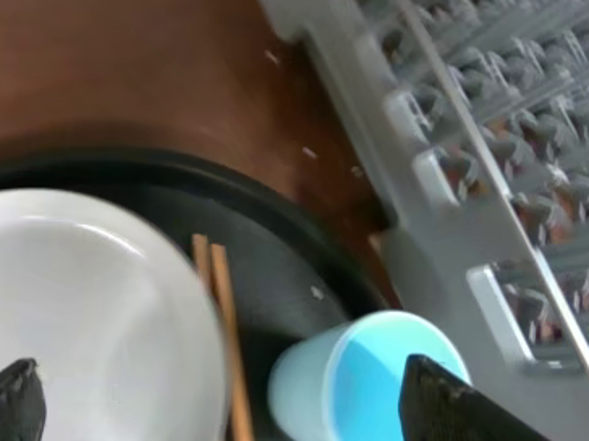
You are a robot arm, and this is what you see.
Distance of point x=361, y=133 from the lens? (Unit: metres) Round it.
About 0.36 m from the camera.
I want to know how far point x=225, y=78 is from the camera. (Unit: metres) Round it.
Point x=225, y=78 sits about 0.35 m away.
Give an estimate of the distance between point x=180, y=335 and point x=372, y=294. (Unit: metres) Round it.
Roughly 0.12 m in a straight line.
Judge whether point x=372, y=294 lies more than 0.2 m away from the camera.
yes
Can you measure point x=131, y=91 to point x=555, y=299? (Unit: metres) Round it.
Roughly 0.26 m.
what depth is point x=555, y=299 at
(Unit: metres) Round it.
About 0.28 m from the camera.
